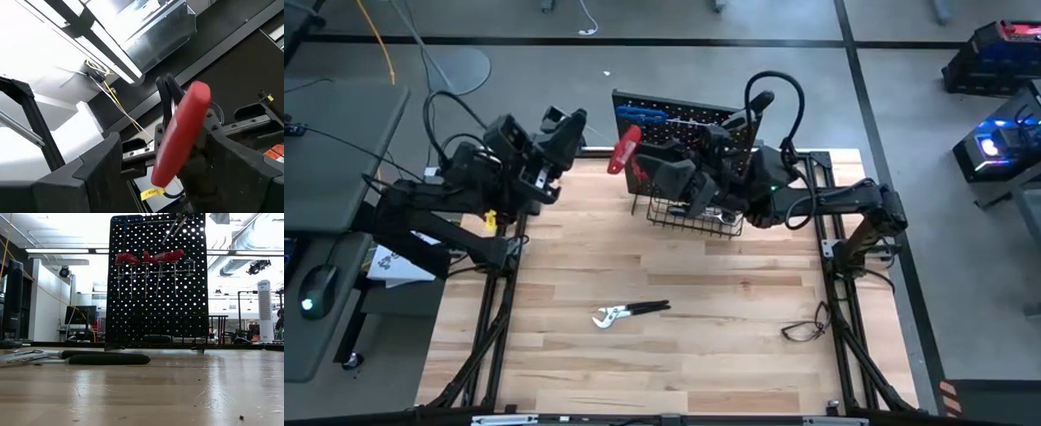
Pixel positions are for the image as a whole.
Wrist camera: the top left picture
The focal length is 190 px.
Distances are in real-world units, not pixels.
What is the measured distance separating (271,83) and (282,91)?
190 mm

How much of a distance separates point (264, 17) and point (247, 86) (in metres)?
1.05

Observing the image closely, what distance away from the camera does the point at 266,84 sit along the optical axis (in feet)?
8.89

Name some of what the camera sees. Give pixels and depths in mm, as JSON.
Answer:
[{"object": "red-handled screwdriver", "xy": [182, 133], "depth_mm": 105}]

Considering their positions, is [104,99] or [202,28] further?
[104,99]

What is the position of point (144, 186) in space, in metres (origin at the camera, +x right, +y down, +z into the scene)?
(0.041, 1.157, 2.776)

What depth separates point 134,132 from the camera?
3.27 meters

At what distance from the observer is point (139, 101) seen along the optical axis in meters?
3.25

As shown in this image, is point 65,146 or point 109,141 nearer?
point 109,141

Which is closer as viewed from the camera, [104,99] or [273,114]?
[273,114]

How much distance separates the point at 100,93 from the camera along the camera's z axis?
3561mm

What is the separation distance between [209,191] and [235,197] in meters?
0.15

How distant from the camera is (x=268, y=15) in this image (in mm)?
2765

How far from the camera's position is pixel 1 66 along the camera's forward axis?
1890 mm

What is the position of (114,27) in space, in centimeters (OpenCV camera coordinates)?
(-30.7, -86.1, 211.0)

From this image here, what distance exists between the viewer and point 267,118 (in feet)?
0.63

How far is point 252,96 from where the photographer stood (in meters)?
2.74

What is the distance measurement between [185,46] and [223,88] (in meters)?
0.93
